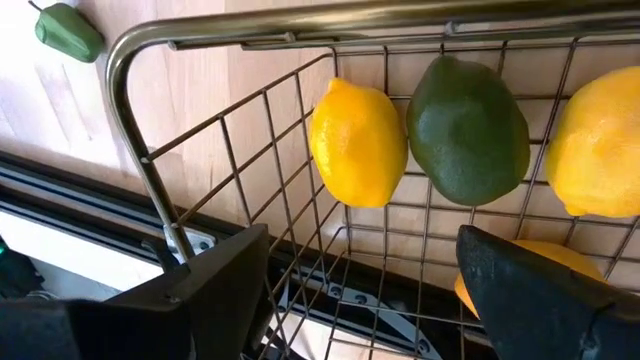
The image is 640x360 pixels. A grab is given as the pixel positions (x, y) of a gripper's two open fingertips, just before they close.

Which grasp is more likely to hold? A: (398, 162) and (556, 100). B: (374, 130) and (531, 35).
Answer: A

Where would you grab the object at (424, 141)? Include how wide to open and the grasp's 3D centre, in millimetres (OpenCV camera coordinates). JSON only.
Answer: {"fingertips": [[398, 152], [540, 84]], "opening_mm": 72, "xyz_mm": [70, -31, 162]}

